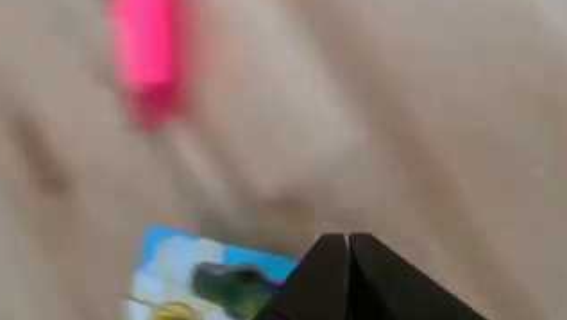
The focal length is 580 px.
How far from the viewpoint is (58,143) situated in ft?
0.616

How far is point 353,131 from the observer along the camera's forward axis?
0.423 feet

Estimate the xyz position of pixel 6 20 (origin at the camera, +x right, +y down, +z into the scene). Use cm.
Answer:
(-8.8, -4.4, 18.4)

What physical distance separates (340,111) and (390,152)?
0.047 ft

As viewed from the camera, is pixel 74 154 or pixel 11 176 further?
pixel 11 176

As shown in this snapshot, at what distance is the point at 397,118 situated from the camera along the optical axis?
0.122m

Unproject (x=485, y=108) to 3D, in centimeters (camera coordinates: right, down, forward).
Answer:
(3.9, -1.0, 11.2)

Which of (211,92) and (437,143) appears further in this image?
(211,92)

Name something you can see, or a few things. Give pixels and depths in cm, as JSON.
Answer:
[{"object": "box", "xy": [190, 310], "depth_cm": 17.3}]

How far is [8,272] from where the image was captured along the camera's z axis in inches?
9.04

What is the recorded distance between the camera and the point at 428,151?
121 millimetres

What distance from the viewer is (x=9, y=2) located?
18.0 centimetres

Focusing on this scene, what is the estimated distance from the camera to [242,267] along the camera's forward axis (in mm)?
157

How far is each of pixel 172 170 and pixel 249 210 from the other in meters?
0.027

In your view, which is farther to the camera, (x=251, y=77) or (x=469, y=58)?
(x=251, y=77)

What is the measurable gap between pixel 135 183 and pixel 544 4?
0.396ft

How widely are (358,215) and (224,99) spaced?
4.4cm

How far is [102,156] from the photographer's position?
0.583 ft
